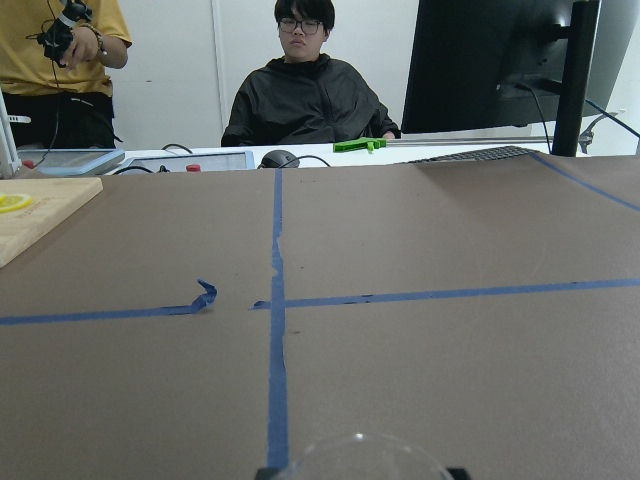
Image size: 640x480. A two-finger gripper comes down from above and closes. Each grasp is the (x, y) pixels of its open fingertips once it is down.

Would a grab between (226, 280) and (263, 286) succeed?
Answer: No

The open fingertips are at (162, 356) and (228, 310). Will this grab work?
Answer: No

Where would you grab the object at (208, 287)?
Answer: [[188, 294], [223, 303]]

